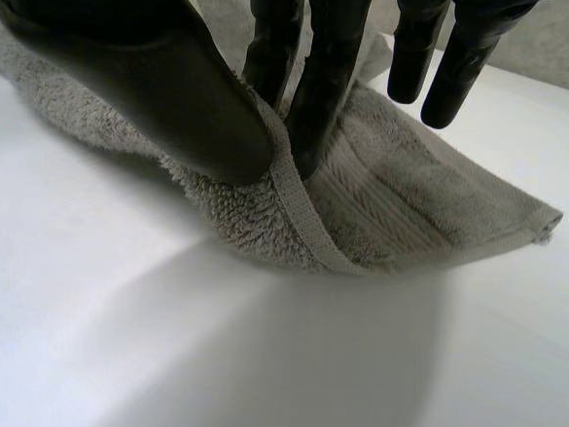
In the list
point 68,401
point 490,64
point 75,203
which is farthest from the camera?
point 490,64

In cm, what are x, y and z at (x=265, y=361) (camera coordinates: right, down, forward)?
(-0.8, 6.3, 16.3)

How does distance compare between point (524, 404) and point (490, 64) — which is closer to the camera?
point (524, 404)

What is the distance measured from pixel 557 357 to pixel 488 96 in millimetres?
348

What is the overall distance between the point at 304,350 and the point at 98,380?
0.274ft

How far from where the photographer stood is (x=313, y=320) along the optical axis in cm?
17.7

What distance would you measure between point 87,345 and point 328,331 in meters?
0.103

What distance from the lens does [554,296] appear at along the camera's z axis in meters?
0.206

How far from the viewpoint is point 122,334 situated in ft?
0.532

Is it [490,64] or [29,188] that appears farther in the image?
[490,64]

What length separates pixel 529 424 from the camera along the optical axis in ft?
0.510

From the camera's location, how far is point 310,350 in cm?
16.8

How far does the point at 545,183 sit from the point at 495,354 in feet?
0.592

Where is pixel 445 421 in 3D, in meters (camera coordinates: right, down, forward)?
(0.065, 0.083, 0.152)

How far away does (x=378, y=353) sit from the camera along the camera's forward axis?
0.559ft

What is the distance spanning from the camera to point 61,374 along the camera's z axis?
0.150 metres

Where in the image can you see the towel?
(387, 208)

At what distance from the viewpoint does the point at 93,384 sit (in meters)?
0.148
